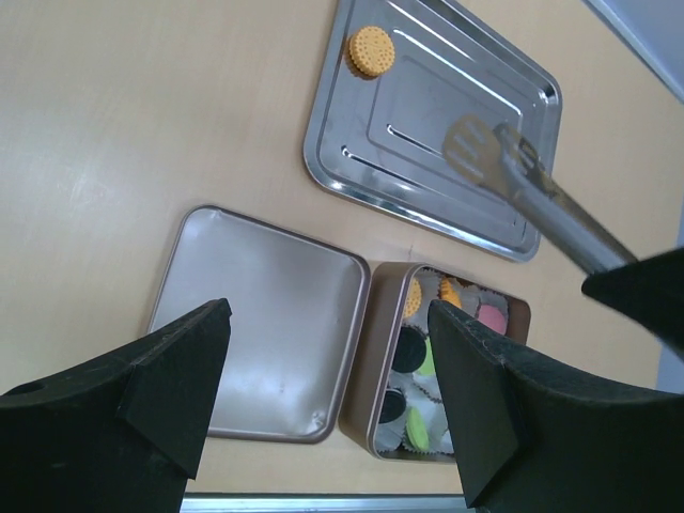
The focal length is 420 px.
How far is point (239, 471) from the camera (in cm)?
36.1
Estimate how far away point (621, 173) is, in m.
0.663
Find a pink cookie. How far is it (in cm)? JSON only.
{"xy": [490, 315], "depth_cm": 47.8}
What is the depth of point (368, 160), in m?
0.420
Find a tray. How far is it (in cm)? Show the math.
Pixel: (295, 289)
Edge pixels: (223, 437), (285, 231)
Span in the image = sqrt((285 - 223)**2 + (437 - 231)**2) = 215 px
Actual span ~ 18.4 cm
Depth = focal length * actual span / span in the image = 420 * 18.4 / 215 = 35.9 cm
